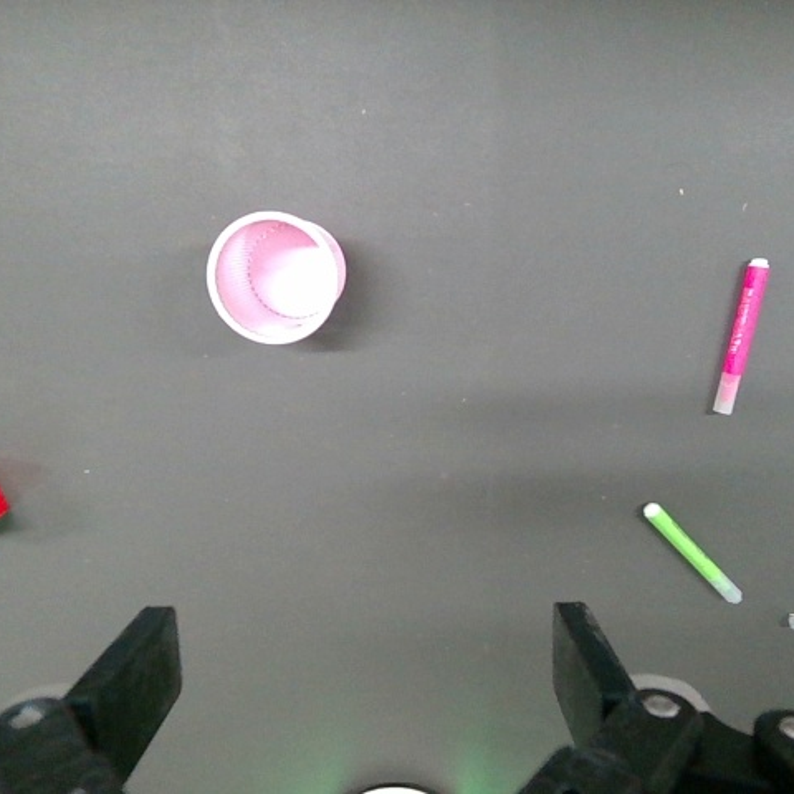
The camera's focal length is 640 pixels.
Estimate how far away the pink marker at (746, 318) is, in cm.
53.3
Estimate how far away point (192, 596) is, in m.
0.615
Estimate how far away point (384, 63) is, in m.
0.493
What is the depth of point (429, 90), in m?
0.498
